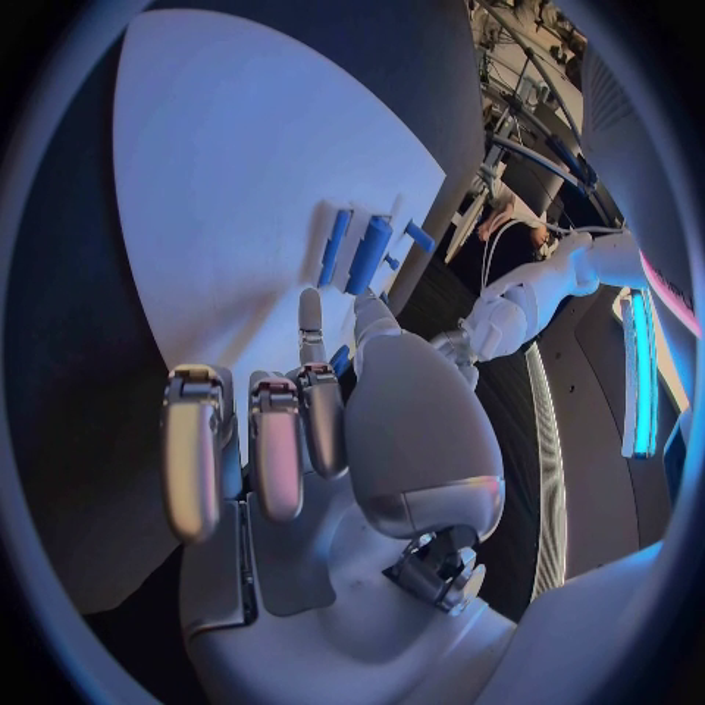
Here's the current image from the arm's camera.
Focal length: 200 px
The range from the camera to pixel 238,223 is 8 cm.
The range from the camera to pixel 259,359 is 16 cm.
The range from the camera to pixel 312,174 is 9 cm.
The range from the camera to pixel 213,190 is 6 cm.
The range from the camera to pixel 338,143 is 9 cm.
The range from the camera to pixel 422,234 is 23 cm.
